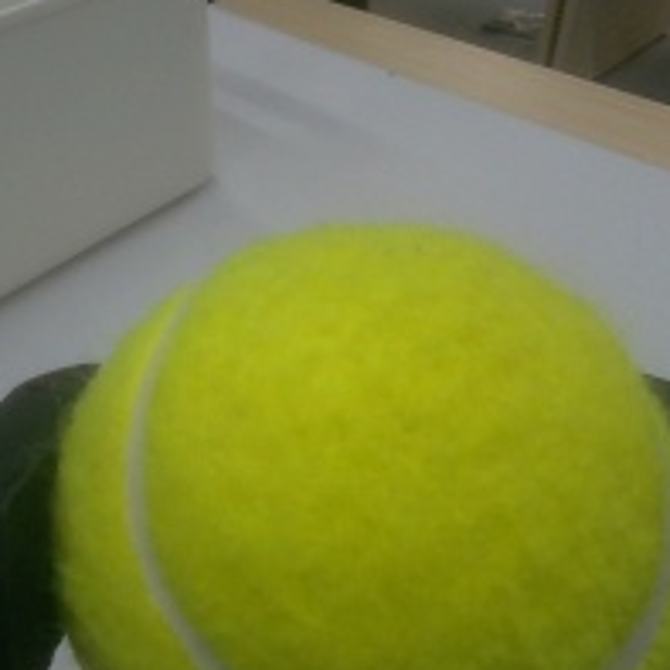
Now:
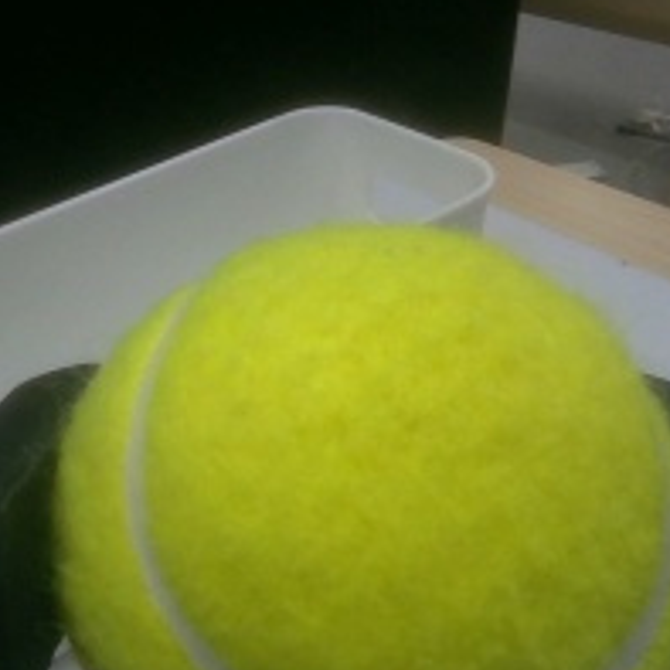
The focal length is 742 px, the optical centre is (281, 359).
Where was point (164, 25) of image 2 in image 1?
out of view
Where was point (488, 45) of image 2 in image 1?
out of view
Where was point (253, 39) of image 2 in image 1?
out of view
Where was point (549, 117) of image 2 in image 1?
[419, 15]
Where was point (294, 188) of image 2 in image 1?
out of view
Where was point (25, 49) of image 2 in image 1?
out of view
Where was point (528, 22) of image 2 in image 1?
out of view
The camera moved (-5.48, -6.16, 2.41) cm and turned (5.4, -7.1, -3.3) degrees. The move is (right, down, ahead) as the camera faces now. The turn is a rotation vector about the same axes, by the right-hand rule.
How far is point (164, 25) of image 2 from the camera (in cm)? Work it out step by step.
Match in image 1: out of view, so can't triangulate
Depth by eye ≈ 109.6 cm
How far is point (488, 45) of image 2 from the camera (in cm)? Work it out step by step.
Match in image 1: out of view, so can't triangulate
Depth by eye ≈ 129.3 cm
